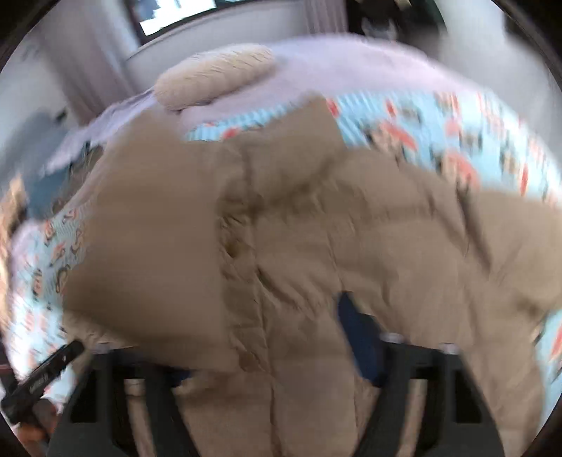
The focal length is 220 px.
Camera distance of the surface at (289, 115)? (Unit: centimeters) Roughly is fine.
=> 20 cm
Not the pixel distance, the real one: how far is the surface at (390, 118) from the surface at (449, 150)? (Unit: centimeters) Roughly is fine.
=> 11 cm
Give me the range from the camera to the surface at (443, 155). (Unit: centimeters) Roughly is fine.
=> 21 cm
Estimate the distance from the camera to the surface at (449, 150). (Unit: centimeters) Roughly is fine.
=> 22 cm
